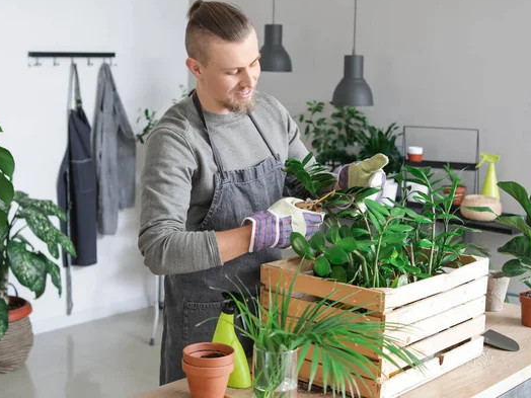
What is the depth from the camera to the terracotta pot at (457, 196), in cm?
411.3
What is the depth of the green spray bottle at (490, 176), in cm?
400.0
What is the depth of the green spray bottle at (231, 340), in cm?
176.1
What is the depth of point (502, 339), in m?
2.096
